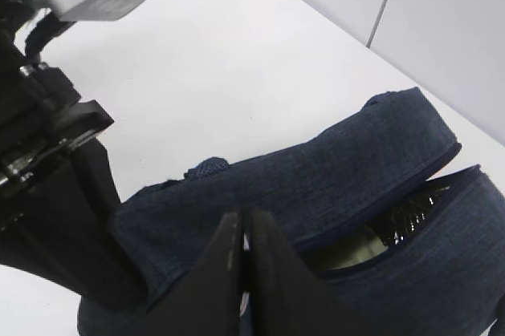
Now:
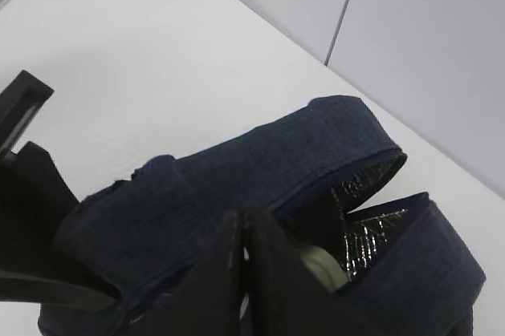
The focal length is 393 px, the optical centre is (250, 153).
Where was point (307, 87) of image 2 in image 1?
[348, 70]
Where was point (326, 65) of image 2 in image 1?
[368, 47]
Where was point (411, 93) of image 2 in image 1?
[458, 75]
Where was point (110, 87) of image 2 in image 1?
[155, 71]
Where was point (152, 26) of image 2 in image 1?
[194, 11]
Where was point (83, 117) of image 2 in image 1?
[131, 100]
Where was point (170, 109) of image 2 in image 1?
[213, 92]
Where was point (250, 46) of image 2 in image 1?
[290, 29]
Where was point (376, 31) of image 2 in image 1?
[423, 11]
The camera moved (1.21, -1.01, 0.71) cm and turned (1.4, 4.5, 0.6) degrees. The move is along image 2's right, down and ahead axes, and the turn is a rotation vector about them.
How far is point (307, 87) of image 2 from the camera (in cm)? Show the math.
Match in image 1: (348, 70)
Lens distortion: small
Without the rotation = (348, 70) rotated by (-1.4, -4.5, -0.6) degrees = (315, 80)
Shift in x = 315 - 307 = 8 px, too small to triangulate
Depth ≈ 54.9 cm
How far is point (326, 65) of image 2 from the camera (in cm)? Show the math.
Match in image 1: (368, 47)
Lens distortion: small
Without the rotation = (368, 47) rotated by (-1.4, -4.5, -0.6) degrees = (333, 58)
Shift in x = 333 - 326 = 7 px, too small to triangulate
Depth ≈ 59.2 cm
